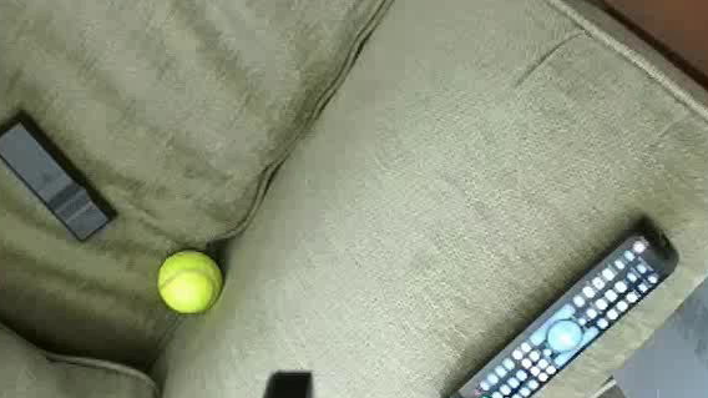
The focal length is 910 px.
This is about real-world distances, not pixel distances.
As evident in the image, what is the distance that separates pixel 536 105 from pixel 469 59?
7.9cm

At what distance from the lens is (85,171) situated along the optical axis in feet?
2.919

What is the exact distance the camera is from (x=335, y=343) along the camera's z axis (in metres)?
0.742

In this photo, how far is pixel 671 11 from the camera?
2.478 ft

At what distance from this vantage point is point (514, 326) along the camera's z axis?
695 millimetres

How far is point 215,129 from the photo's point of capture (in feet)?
2.948

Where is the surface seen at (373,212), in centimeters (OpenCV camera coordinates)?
(1.6, 1.2, 74.8)

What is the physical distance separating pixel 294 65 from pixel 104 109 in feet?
0.599

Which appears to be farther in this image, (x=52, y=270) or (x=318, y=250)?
(x=52, y=270)

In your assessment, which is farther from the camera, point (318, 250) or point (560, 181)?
point (318, 250)

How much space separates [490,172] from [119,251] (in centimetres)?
40.9

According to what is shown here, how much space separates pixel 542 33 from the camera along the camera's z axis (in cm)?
71.2

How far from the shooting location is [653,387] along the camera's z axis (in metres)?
1.126

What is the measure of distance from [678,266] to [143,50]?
0.509 m

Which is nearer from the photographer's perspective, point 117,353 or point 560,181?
point 560,181

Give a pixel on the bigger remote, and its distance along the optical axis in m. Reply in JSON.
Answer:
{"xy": [560, 331], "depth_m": 0.669}

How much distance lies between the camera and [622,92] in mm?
676

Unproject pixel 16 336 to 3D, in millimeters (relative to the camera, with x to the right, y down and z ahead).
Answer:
(-329, 135, 898)
